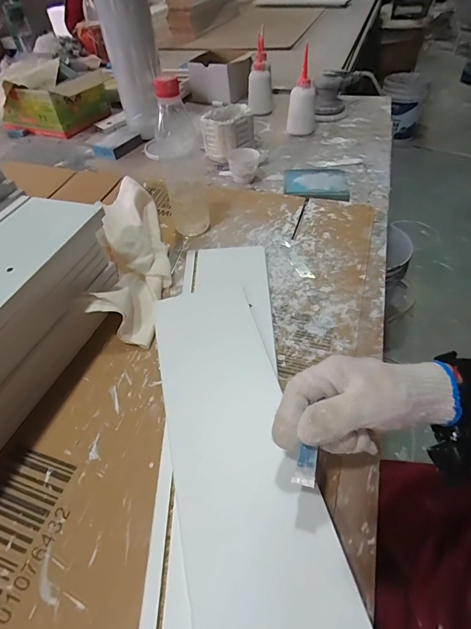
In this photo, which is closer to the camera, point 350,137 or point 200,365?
point 200,365

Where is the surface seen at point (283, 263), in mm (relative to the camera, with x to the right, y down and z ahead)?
(73, -76, 529)

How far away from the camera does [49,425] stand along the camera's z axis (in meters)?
0.380

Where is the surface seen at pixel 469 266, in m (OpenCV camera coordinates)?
(1.118, -0.227, 1.675)

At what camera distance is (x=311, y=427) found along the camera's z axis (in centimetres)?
24.8

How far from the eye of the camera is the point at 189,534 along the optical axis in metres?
0.289

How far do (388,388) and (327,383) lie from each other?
4.4cm

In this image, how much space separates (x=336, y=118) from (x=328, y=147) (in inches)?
6.15

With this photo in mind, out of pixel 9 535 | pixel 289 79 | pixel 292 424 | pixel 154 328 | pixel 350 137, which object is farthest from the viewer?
pixel 289 79

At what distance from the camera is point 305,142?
0.820m

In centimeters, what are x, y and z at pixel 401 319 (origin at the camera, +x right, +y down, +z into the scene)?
(69.0, 2.2, 145.8)

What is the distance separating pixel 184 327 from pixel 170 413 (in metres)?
0.116

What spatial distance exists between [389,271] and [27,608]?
115.6 cm

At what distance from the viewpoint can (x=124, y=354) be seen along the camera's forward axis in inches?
17.11

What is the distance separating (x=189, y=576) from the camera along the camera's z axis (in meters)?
0.271

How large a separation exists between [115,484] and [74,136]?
35.99 inches

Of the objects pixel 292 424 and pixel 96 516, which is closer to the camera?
pixel 292 424

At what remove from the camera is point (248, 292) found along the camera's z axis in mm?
473

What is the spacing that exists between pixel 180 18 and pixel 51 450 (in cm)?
183.8

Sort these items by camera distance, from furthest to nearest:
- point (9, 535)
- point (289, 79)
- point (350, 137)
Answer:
point (289, 79) → point (350, 137) → point (9, 535)

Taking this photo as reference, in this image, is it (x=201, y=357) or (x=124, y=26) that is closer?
(x=201, y=357)

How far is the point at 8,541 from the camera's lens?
30.8cm

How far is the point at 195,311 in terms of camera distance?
452 mm
